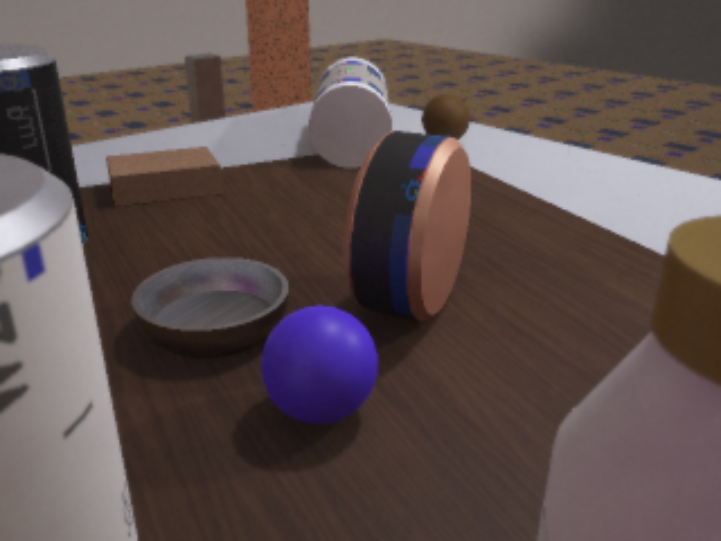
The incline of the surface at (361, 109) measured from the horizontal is 90 deg.
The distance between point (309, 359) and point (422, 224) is 0.077m.
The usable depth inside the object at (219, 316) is 0.015m.
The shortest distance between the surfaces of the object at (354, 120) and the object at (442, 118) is 0.030m.
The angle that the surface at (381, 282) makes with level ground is 76 deg.
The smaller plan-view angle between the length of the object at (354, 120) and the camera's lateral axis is 90 deg.
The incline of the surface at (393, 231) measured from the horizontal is 71 deg.
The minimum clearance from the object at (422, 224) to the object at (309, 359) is 0.030m.
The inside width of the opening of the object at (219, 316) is 0.063m.
